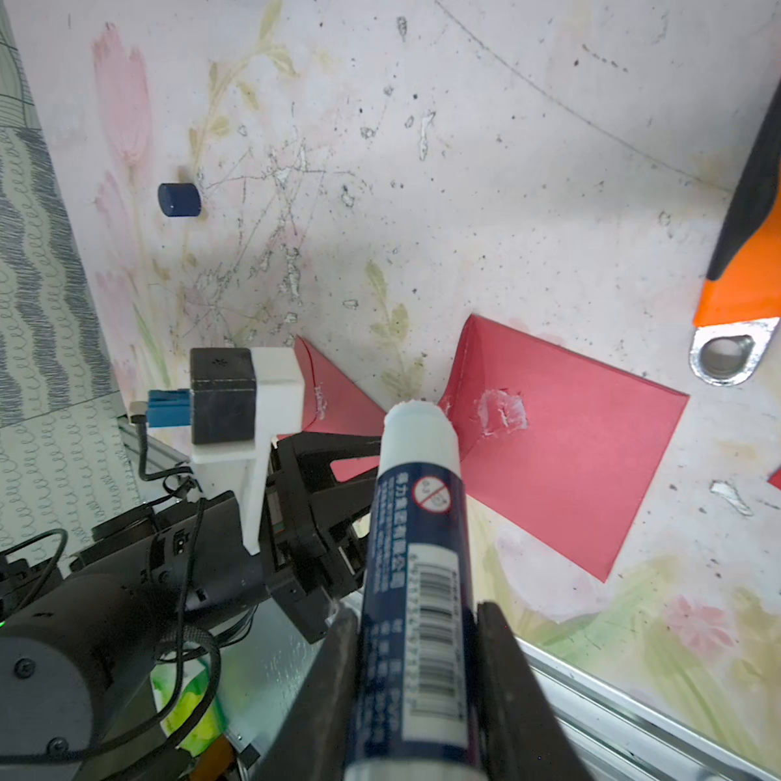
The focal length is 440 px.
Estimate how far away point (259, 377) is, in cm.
18.7
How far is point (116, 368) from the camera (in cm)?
63.6
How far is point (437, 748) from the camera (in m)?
0.062
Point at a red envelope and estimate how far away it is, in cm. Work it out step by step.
Pixel: (566, 427)
Endpoints: (441, 399), (647, 489)
Span in pixels = sqrt((647 - 441)**2 + (489 - 399)**2) = 225 px
True span ~ 11.9 cm
Depth = focal length * true span / span in pixels = 440 * 11.9 / 225 = 23.3 cm
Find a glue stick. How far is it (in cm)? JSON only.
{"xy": [414, 739], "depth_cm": 6.3}
